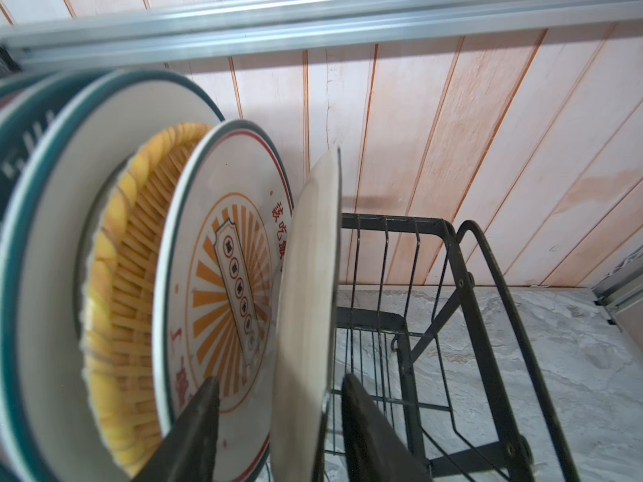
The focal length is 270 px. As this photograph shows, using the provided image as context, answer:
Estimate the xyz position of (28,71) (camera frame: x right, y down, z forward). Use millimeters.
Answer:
(-264, -144, 202)

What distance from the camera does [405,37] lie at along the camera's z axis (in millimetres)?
215

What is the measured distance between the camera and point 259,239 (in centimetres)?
18.0

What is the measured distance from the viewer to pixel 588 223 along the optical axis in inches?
17.08

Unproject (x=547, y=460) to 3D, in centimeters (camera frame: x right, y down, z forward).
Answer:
(25.7, 23.9, 36.5)

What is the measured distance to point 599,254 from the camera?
47.8 centimetres

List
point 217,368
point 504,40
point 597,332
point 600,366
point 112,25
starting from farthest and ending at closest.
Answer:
point 597,332 > point 600,366 > point 504,40 > point 112,25 > point 217,368

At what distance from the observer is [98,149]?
0.08m

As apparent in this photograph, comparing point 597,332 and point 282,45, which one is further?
point 597,332

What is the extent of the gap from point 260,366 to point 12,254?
144 millimetres

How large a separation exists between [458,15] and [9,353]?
0.971ft

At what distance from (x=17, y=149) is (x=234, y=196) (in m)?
0.09

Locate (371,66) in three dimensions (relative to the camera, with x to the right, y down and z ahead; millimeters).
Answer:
(46, -160, 272)

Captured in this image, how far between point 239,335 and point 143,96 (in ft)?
0.39

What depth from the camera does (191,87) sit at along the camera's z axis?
131 mm

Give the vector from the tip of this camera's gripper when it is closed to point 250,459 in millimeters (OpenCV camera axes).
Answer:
(-20, 55, 41)

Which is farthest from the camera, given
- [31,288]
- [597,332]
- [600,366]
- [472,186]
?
[597,332]

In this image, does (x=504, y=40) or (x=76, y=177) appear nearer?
(x=76, y=177)

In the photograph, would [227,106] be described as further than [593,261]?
No

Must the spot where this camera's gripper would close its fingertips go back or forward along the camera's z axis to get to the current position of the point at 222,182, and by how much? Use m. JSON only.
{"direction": "forward", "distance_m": 0.032}

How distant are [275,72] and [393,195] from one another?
21.1 centimetres

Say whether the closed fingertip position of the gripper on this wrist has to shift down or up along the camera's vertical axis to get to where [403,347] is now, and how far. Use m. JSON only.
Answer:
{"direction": "down", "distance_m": 0.084}

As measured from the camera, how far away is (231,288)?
13.9 centimetres

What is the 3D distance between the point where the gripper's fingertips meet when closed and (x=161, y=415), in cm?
3.7

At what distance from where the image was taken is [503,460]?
16.4 cm

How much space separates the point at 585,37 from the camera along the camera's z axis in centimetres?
27.1
